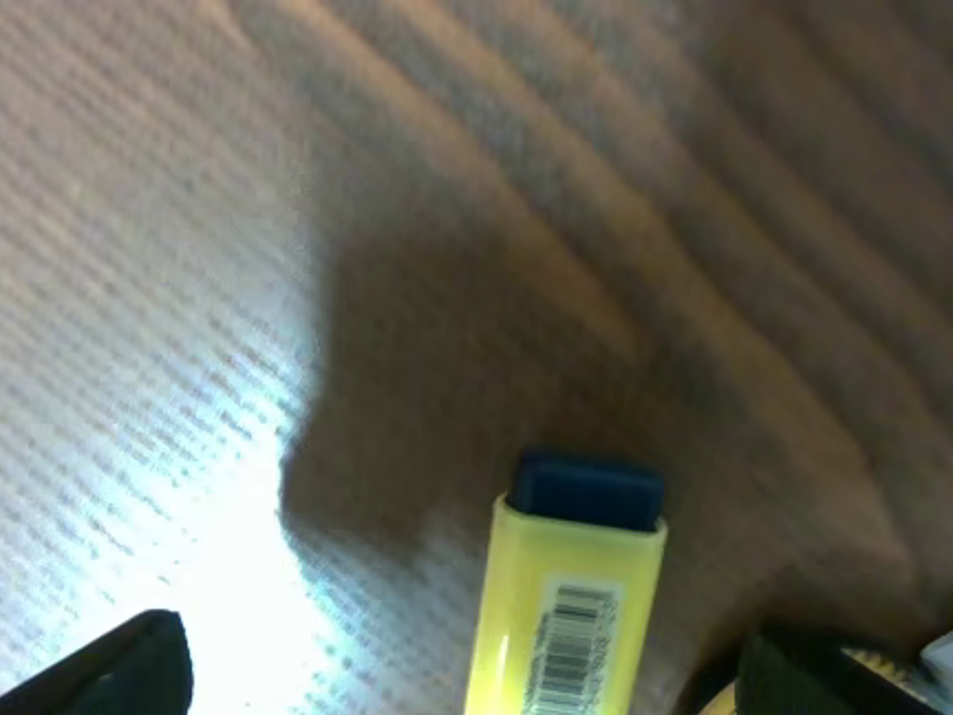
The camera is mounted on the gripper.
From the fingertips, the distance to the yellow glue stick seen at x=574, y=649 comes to 22 mm.
